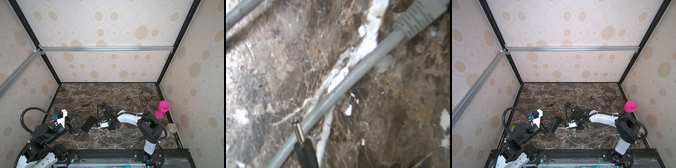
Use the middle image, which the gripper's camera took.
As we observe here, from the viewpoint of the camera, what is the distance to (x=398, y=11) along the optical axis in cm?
11.8

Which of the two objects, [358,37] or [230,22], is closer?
[230,22]

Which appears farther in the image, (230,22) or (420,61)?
(420,61)

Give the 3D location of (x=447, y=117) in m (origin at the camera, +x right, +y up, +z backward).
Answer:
(0.063, -0.019, -0.124)

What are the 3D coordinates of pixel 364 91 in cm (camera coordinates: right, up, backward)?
(1.4, -0.4, -11.7)

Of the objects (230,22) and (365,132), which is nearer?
(230,22)

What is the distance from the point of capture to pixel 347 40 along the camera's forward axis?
115 mm

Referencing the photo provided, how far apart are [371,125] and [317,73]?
41 millimetres

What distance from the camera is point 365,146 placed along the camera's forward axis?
11.7cm

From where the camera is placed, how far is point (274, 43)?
0.109 metres

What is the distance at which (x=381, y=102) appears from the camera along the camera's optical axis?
118 mm

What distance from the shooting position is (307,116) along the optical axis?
10.8cm

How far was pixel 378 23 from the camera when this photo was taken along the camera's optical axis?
0.117m

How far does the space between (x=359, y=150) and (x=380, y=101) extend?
0.029 meters

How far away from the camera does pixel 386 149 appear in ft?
0.391

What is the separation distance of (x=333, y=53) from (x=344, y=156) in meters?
0.055

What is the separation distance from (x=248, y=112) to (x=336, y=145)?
0.172 feet

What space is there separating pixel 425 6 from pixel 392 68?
3.3cm

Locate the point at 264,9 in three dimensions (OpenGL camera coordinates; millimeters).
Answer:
(-40, 38, -108)

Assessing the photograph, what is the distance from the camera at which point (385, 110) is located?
0.390 feet

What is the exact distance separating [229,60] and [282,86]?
0.031m
